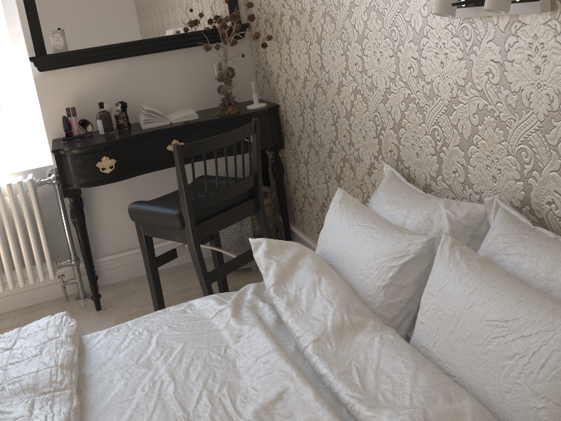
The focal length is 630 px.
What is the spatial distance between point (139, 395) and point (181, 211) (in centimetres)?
105

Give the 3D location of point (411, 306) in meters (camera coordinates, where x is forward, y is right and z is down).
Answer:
(1.58, 0.32, 0.23)

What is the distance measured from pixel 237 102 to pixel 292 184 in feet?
1.66

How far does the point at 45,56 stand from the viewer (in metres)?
2.99

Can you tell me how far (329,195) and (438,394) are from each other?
5.39 ft

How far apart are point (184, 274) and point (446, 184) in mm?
1906

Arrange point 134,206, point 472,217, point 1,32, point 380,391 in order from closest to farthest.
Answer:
point 380,391
point 472,217
point 134,206
point 1,32

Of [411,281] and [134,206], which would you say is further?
[134,206]

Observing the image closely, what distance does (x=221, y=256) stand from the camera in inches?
120

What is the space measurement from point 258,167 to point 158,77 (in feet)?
3.11

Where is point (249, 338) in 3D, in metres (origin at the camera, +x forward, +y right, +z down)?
(1.59, -0.08, 0.31)

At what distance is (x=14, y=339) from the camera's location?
1732mm

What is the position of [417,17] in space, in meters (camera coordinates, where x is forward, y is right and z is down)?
(1.73, 0.39, -0.55)

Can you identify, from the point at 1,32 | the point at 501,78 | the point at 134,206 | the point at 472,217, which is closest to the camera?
the point at 501,78

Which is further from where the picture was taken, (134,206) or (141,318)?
(134,206)

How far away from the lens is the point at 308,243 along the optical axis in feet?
10.5

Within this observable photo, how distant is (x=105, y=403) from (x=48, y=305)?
1.97 m

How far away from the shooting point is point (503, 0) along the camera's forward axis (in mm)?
1255

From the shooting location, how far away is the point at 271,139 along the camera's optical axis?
123 inches

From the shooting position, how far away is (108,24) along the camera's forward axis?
10.2ft

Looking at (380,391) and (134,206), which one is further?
(134,206)

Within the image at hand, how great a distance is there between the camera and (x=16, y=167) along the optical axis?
3.26m

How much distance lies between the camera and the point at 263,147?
309 cm
